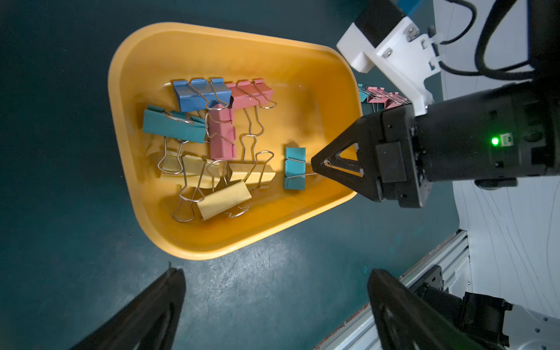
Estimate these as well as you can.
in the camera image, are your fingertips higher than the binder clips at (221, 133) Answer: no
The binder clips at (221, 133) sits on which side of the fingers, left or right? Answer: left
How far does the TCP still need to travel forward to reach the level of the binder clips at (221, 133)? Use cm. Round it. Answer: 13
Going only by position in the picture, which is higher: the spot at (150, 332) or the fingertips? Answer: the fingertips
